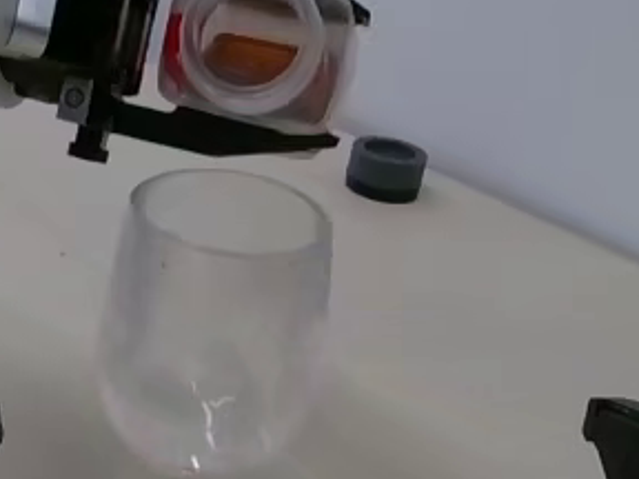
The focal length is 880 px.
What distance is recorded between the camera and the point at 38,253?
1.817ft

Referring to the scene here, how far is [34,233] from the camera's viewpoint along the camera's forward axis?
578 millimetres

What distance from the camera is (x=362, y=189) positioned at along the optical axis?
2.437ft

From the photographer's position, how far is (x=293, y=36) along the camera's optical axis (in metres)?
0.257

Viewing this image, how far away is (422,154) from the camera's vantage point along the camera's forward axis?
75.8 centimetres

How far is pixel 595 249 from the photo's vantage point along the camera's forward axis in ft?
2.410

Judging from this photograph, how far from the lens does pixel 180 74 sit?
0.853ft

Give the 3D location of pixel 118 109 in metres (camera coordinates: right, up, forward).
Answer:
(-0.062, 0.040, 0.274)

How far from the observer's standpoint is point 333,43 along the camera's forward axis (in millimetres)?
264

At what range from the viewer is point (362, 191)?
2.440 feet

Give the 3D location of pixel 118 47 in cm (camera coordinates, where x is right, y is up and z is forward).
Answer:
(-6.0, 5.7, 26.7)
